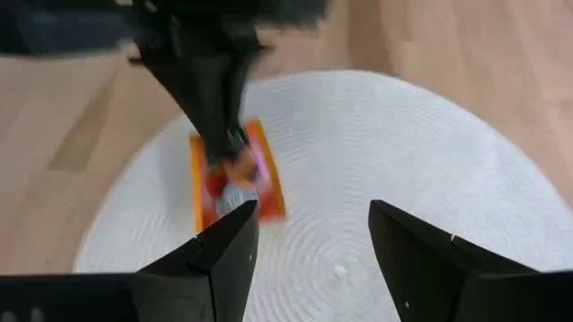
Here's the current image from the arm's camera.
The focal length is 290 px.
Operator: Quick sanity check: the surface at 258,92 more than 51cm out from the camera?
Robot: no
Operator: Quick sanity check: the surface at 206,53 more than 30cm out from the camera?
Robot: no
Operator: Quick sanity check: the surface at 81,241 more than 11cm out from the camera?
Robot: yes
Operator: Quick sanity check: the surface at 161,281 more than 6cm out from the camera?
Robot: no
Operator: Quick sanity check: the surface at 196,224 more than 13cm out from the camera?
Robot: yes
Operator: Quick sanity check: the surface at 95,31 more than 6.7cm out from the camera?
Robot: yes
